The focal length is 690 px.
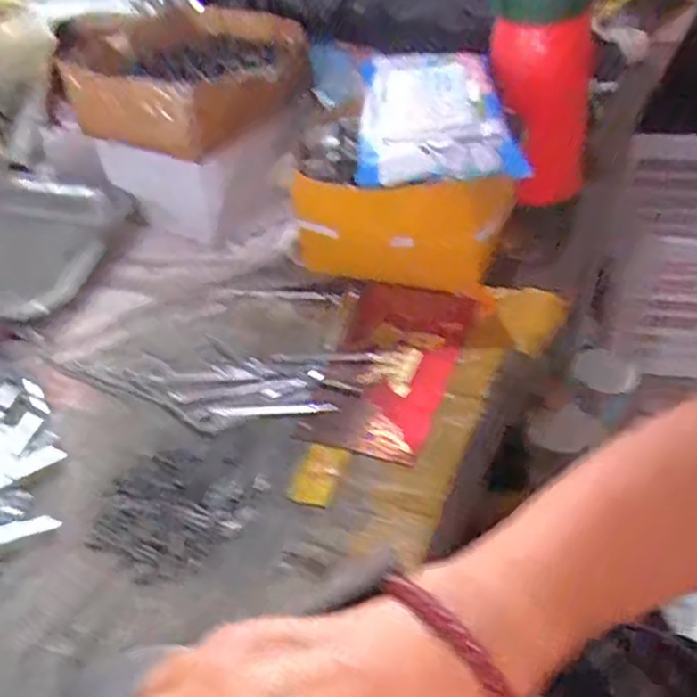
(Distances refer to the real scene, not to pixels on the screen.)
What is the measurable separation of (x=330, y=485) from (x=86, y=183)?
0.424m

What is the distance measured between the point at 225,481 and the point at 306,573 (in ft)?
0.280

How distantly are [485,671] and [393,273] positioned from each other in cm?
36.8

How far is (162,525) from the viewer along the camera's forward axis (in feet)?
1.347

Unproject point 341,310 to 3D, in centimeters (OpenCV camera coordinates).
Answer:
(-0.5, -3.0, 54.0)

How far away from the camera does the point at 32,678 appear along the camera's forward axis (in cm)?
34.7

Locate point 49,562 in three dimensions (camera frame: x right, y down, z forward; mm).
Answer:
(-174, 125, 402)

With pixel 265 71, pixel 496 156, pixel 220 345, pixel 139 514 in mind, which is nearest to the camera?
pixel 139 514

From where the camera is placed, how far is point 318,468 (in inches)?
17.02

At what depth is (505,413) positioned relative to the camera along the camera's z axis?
461mm

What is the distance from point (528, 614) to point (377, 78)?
16.94 inches

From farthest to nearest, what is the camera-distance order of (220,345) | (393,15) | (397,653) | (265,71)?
(393,15), (265,71), (220,345), (397,653)

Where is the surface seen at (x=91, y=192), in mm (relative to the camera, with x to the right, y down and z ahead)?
(-245, -148, 657)

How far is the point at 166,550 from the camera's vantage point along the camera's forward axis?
0.399 meters

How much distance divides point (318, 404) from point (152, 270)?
0.234 m

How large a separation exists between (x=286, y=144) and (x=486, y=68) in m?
0.169

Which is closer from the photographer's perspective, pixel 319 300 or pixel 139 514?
pixel 139 514

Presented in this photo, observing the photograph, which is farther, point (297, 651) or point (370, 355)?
point (370, 355)

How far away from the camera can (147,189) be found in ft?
2.102

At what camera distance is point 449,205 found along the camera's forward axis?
0.497 metres

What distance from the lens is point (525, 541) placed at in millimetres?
292

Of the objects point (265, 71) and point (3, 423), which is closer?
point (3, 423)

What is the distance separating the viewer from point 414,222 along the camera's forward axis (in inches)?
20.36
